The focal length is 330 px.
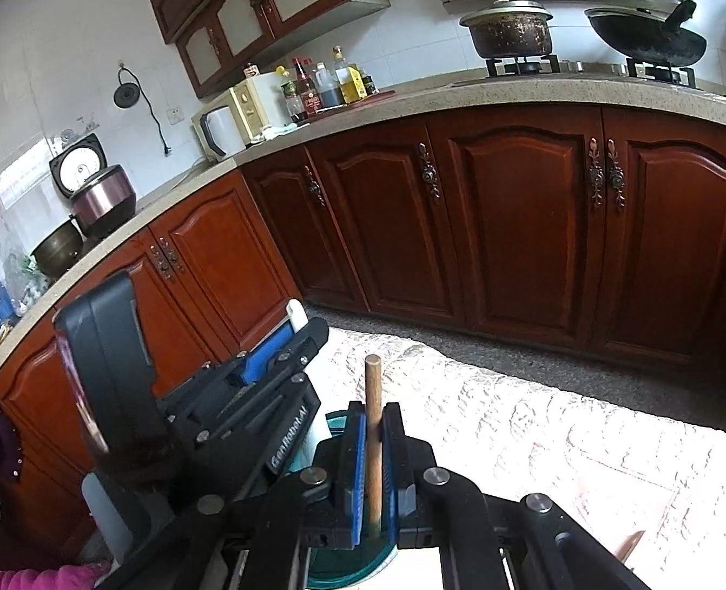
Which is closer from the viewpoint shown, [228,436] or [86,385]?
[86,385]

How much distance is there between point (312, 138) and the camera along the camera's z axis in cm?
90.2

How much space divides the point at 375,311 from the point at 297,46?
4.338 feet

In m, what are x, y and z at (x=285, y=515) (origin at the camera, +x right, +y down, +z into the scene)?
(-0.018, 0.048, 0.061)

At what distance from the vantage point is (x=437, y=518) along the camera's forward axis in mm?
65

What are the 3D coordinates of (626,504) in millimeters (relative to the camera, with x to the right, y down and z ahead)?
(218, 166, 166)

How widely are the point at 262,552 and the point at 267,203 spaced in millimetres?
1310

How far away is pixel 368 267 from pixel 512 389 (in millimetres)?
917

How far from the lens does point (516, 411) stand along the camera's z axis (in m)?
0.257

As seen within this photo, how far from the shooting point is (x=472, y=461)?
0.263 metres

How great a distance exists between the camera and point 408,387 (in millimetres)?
325

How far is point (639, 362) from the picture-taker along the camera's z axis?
0.696m

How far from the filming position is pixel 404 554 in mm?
224

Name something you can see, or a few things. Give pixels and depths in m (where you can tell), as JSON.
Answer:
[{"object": "patterned white cloth", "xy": [553, 438], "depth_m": 0.228}, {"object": "teal container", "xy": [342, 563]}, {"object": "brown wooden handle", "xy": [372, 428]}, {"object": "rice cooker", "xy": [98, 195], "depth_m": 0.846}]

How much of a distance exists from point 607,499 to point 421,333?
1.033 m

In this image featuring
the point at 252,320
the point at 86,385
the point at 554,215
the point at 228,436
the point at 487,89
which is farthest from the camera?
the point at 252,320

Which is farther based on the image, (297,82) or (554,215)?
(297,82)

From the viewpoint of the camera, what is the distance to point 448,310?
3.501 feet
